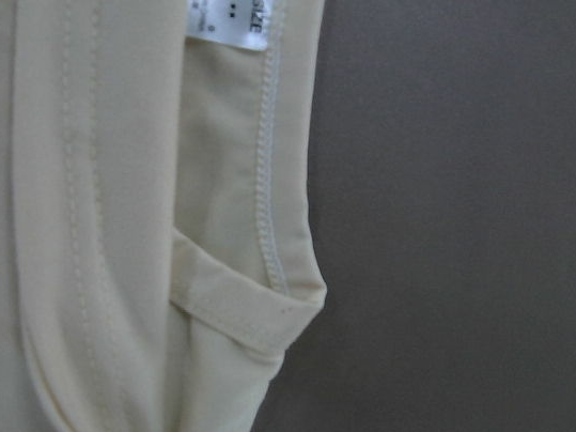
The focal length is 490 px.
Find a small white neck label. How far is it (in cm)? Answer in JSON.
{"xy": [238, 24], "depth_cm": 15.7}
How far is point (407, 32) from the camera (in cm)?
17.3
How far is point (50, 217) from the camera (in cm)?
14.6
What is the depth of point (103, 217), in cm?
14.7
